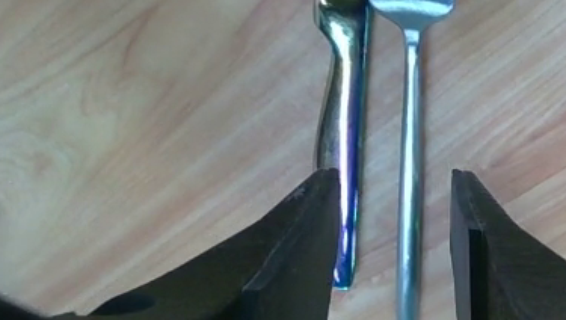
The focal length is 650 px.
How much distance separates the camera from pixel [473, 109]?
21 centimeters

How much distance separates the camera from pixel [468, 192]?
12 centimeters

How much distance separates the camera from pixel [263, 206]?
26 centimeters

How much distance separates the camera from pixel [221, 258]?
10 centimeters

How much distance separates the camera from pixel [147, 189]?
27 centimeters

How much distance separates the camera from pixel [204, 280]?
9 centimeters

